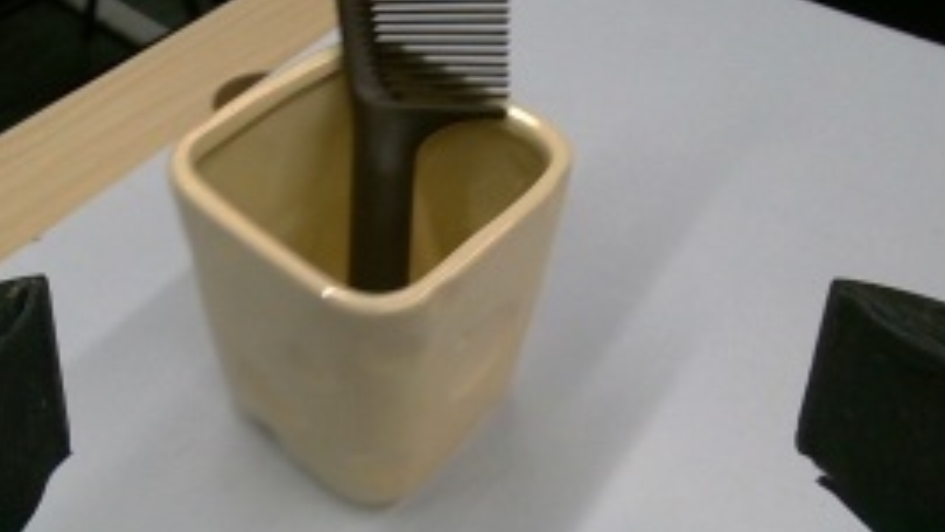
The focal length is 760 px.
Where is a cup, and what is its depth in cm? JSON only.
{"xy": [369, 372], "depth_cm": 17.8}
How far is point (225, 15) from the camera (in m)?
0.47
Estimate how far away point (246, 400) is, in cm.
24.9
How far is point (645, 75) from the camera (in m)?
0.40
